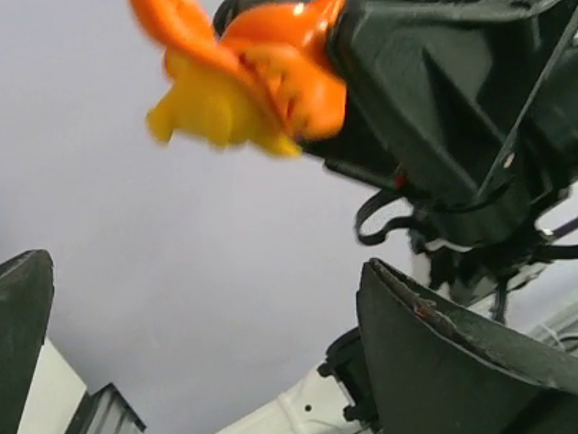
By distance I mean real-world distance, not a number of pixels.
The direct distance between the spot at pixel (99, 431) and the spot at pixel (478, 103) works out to 0.743m.
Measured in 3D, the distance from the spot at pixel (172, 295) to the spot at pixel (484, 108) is 0.700m.
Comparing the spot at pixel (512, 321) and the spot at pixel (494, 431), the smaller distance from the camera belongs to the spot at pixel (494, 431).
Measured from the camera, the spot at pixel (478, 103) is 0.187m away.
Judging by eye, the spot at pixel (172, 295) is 0.829m from the camera.
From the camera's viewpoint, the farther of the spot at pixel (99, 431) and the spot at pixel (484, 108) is the spot at pixel (99, 431).
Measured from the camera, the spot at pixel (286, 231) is 0.827m away.
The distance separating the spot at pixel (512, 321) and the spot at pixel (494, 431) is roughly 0.858m.
